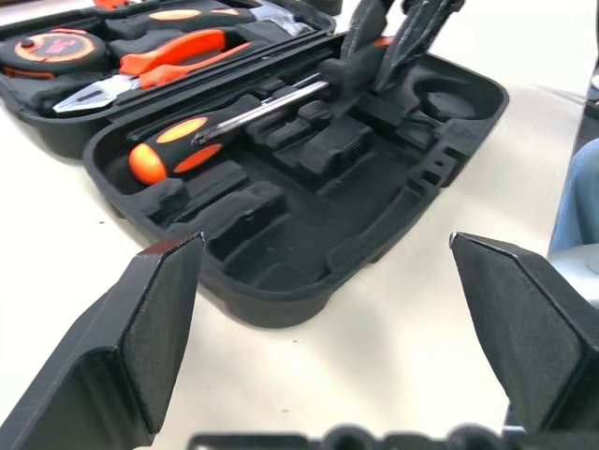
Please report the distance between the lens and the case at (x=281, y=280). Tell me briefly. 6.1 inches from the camera.
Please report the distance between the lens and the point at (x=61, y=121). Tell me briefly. 7.3 inches from the camera.
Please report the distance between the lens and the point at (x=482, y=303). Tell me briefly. 3.4 inches from the camera.
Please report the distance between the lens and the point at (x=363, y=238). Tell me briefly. 6.0 inches from the camera.
